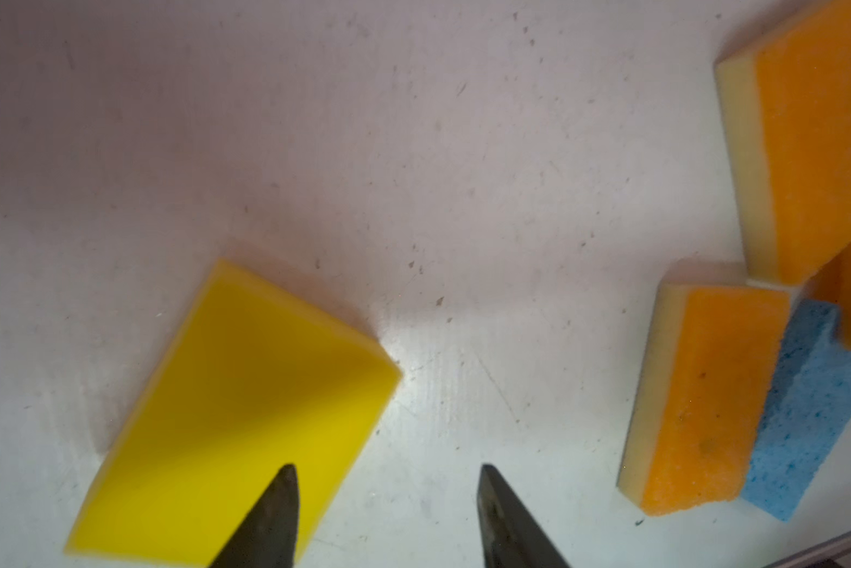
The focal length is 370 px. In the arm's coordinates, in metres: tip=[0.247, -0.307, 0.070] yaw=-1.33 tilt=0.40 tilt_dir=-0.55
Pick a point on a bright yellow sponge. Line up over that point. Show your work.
Bright yellow sponge: at (234, 417)
Going straight down, the gripper lands at: (354, 418)
Gap right in the image ≈ -0.037 m
Gap up in the image ≈ 0.007 m
Image right, in the arm's axes = (cos(yaw), sin(yaw)) = (cos(-1.33), sin(-1.33)) = (0.238, -0.971)
Image up, in the arm's axes = (-sin(yaw), cos(yaw)) = (0.971, 0.238)
Move = gap right × image right + gap up × image up = -0.037 × (0.238, -0.971) + 0.007 × (0.971, 0.238) = (-0.002, 0.038) m
Target = tip + move = (0.247, -0.307) + (-0.002, 0.038) = (0.245, -0.269) m
Distance to move = √((-0.002)² + 0.038²) = 0.038 m
Already lined up (within 0.02 m)? 0.038 ≥ 0.02, so no
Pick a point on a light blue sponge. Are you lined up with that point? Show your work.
Light blue sponge: at (810, 412)
Going straight down, the gripper lands at: (354, 418)
Gap right in the image ≈ 0.287 m
Gap up in the image ≈ -0.048 m
Image right, in the arm's axes = (cos(yaw), sin(yaw)) = (cos(-1.33), sin(-1.33)) = (0.238, -0.971)
Image up, in the arm's axes = (-sin(yaw), cos(yaw)) = (0.971, 0.238)
Move = gap right × image right + gap up × image up = 0.287 × (0.238, -0.971) + (-0.048) × (0.971, 0.238) = (0.022, -0.290) m
Target = tip + move = (0.247, -0.307) + (0.022, -0.290) = (0.269, -0.597) m
Distance to move = √(0.022² + (-0.290)²) = 0.291 m
Lined up (within 0.02 m)? 0.291 ≥ 0.02, so no
